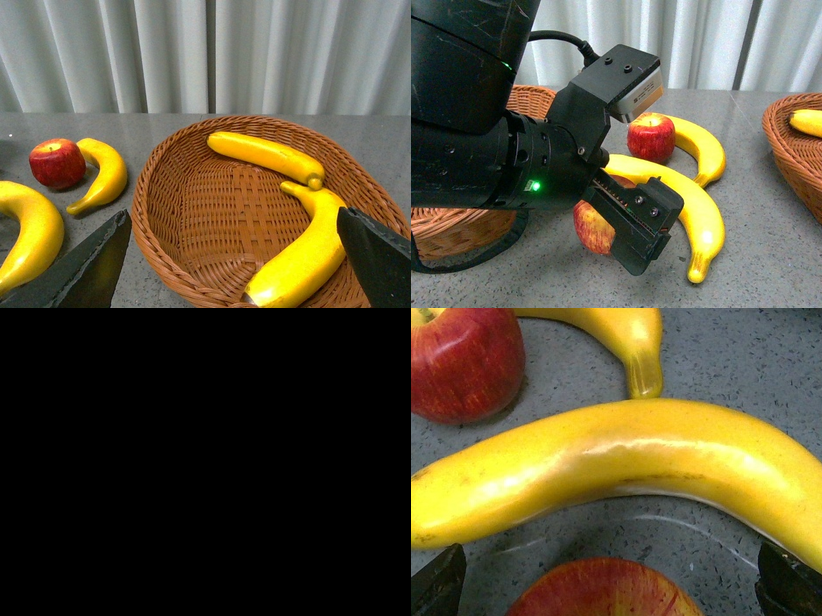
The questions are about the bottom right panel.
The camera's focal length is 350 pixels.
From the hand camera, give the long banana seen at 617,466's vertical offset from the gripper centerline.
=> 0.005 m up
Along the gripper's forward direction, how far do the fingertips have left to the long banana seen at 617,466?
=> Approx. 0.041 m
